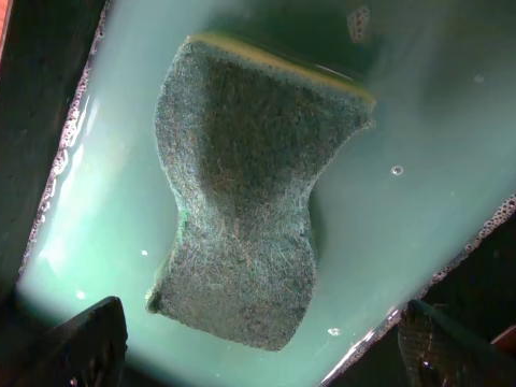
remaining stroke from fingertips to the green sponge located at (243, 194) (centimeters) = 5.2
